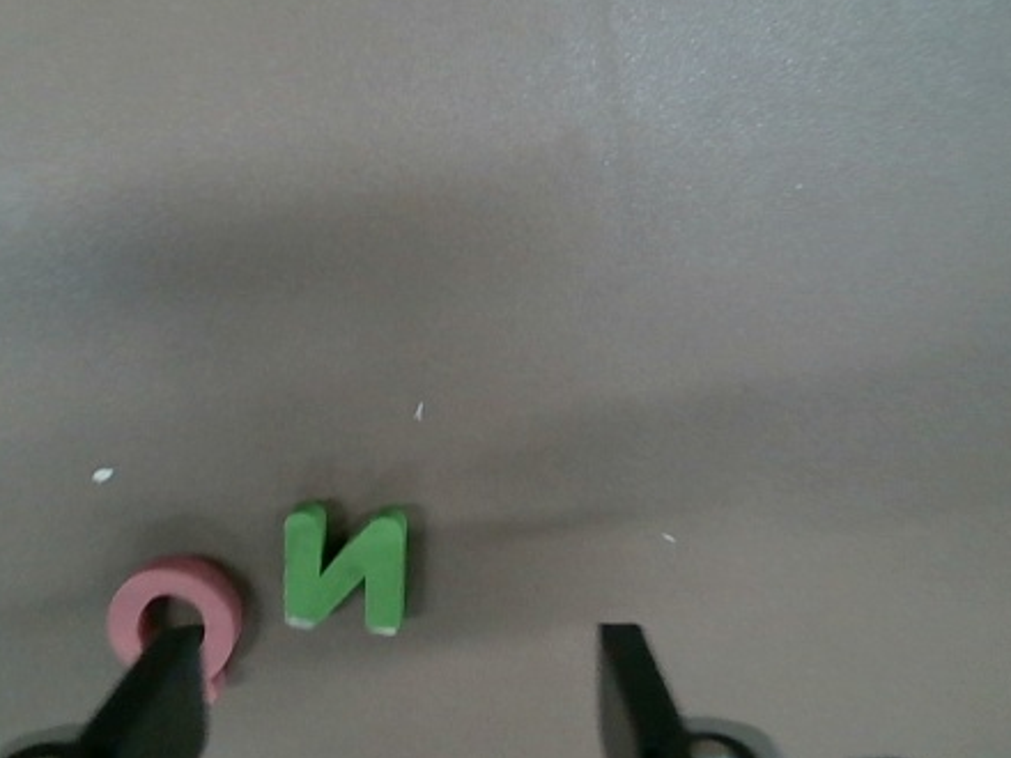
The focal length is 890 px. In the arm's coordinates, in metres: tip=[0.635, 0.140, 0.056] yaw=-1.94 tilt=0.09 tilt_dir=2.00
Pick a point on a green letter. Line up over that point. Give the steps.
Green letter: at (373, 559)
Spot straight below the gripper: (428, 527)
Gap right in the image: about -0.014 m
Gap up in the image: about -0.006 m
Image right, in the arm's axes = (cos(yaw), sin(yaw)) = (cos(-1.94), sin(-1.94)) = (-0.361, -0.933)
Image up, in the arm's axes = (-sin(yaw), cos(yaw)) = (0.933, -0.361)
Move = gap right * image right + gap up * image up = -0.014 * (-0.361, -0.933) + (-0.006) * (0.933, -0.361) = (-0.001, 0.015) m
Goal = tip + move = (0.635, 0.140) + (-0.001, 0.015) = (0.634, 0.155) m
Distance to move = sqrt((-0.001)^2 + 0.015^2) = 0.015 m
Already lined up (within 0.02 m)? 0.015 < 0.02, so yes
